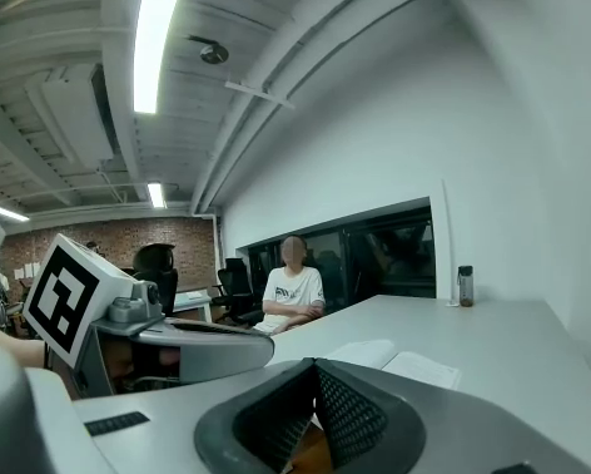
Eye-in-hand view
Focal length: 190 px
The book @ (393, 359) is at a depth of 0.39 metres.
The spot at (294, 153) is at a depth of 2.04 metres.
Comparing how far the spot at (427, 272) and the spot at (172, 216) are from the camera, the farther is the spot at (172, 216).
